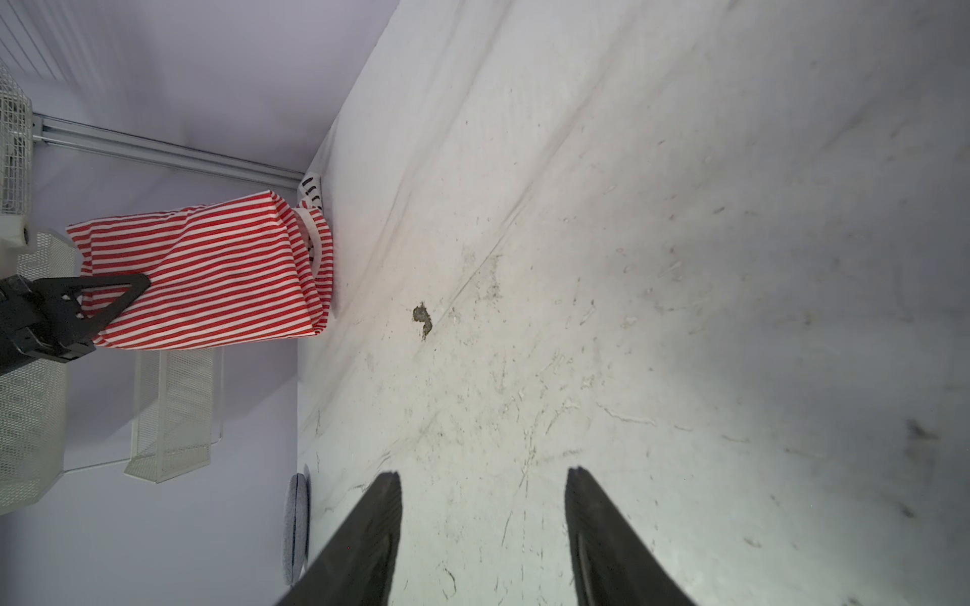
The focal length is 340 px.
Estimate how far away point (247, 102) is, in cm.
49.3
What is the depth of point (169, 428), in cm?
47.2
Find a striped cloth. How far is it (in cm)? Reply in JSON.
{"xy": [224, 257], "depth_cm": 40.6}
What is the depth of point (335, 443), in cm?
44.7
